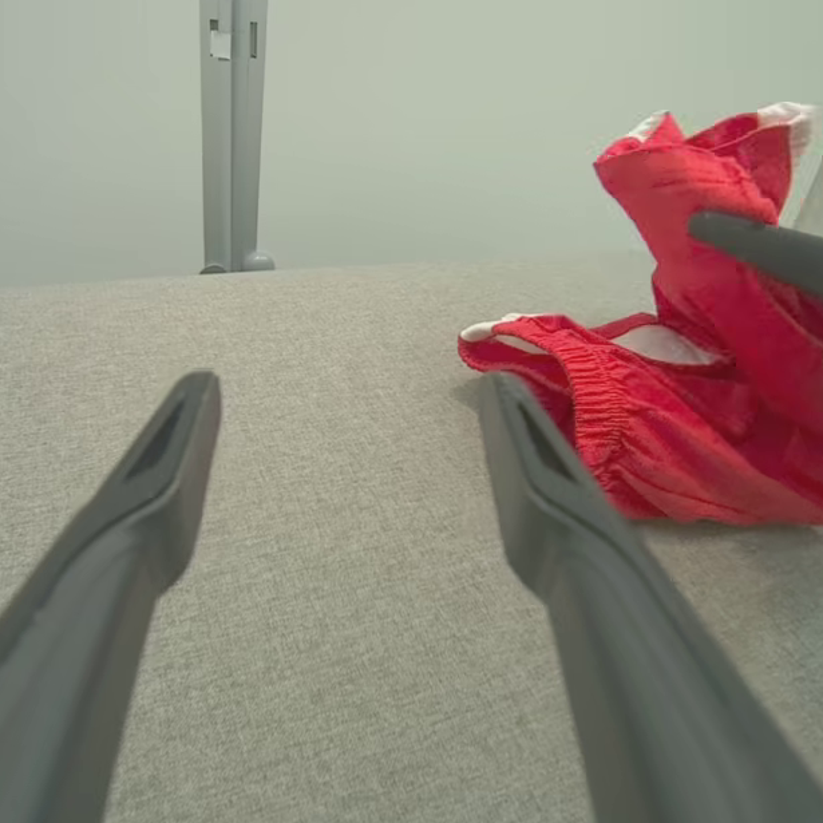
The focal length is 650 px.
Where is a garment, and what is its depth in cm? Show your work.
Position in the image: (712, 395)
Endpoints: (651, 118), (682, 520)
Apparent span = sqrt((682 - 651)^2 + (520 - 118)^2) = 403 px
True span: about 17.2 cm
Distance from the camera = focal length * true span / apparent span = 650 * 17.2 / 403 = 27.7 cm
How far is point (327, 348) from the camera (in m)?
0.368
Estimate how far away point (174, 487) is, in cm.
8.1
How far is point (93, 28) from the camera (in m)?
0.623
